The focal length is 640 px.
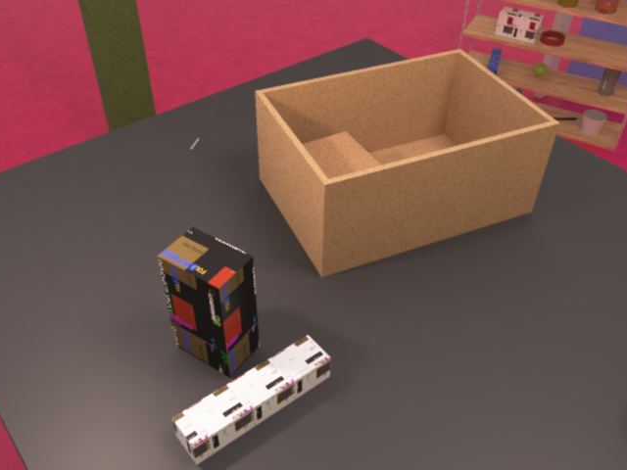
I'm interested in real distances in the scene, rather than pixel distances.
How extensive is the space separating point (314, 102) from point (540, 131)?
1.160 ft

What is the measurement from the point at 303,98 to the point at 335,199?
0.258 meters

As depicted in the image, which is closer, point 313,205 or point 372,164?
point 313,205

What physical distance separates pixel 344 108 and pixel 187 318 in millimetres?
484

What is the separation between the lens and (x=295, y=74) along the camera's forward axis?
138.8 centimetres

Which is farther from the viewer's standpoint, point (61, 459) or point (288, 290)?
point (288, 290)

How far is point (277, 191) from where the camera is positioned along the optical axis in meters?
1.028

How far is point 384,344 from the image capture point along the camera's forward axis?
33.27 inches

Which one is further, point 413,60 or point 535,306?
point 413,60

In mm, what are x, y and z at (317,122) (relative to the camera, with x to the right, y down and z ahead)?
(7, -189, 1075)

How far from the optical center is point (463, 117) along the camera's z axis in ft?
3.751

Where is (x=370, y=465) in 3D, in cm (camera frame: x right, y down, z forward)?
(6.4, 25.9, 71.7)

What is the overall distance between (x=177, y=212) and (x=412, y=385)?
47.6 centimetres

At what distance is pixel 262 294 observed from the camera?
0.908m

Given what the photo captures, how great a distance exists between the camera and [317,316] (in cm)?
87.9

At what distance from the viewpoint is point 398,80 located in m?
1.089

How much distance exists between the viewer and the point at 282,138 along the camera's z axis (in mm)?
931
